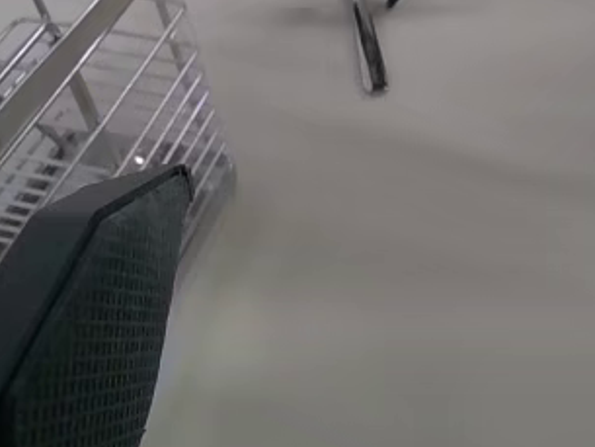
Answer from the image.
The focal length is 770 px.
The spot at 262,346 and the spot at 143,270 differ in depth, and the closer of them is the spot at 143,270.
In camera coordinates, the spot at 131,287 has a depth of eighty-three millimetres.
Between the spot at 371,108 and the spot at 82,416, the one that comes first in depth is the spot at 82,416.
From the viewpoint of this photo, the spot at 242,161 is three hundred fifty-six millimetres away.
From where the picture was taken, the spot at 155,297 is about ninety millimetres away.
